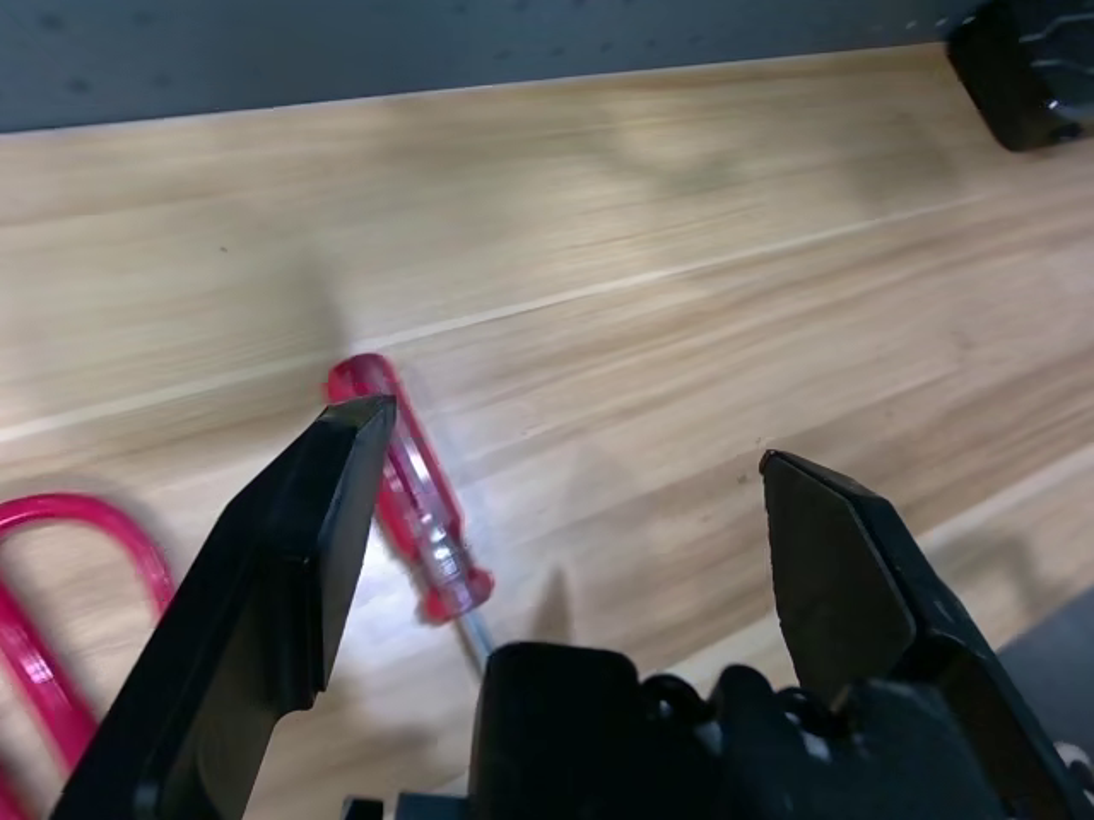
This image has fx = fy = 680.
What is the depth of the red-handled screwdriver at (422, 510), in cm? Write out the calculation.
Physical size ≈ 2.2 cm
Opposite edges: (385, 528), (453, 496)
Size in pixels = √((453 − 385)² + (528 − 496)²) = 75 px
Depth = focal length × physical size / size in pixels = 680 × 2.2 / 75 = 19.9 cm
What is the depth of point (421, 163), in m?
0.255
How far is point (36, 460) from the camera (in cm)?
19.0
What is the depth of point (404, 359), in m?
0.227
